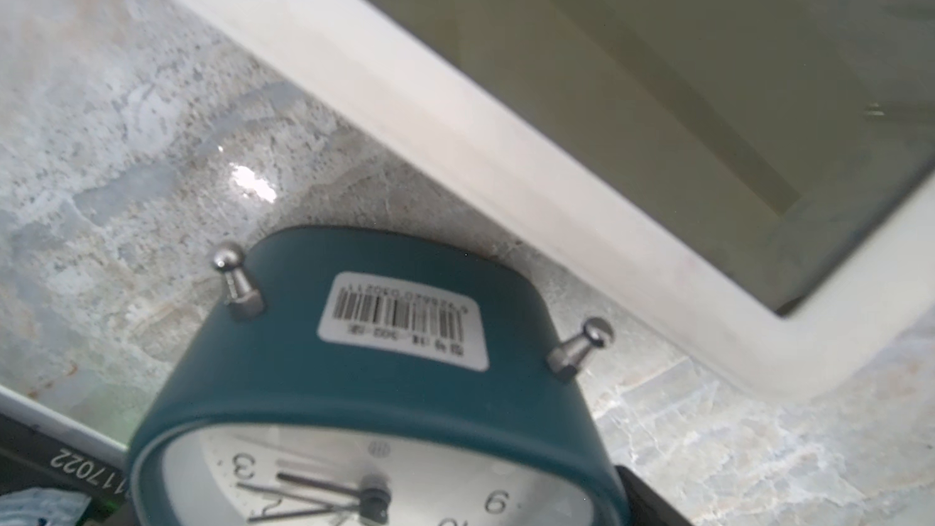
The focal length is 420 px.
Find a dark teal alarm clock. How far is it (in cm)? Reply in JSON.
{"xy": [320, 506], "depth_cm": 8.7}
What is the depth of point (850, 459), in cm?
14.2
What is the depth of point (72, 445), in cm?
14.0
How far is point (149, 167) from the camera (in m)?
0.106
